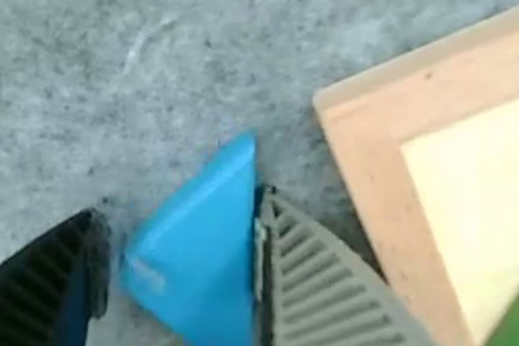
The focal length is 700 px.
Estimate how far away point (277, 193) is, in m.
0.11
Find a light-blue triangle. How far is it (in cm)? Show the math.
Location: (202, 255)
Endpoints: (121, 258), (252, 259)
Apparent size = √((252 − 121)² + (259 − 258)²) = 131 px
Actual size ≈ 2.1 cm
Distance = focal length × actual size ÷ apparent size = 700 × 2.1 ÷ 131 = 11.2 cm
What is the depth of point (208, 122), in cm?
10.6
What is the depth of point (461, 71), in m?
0.09
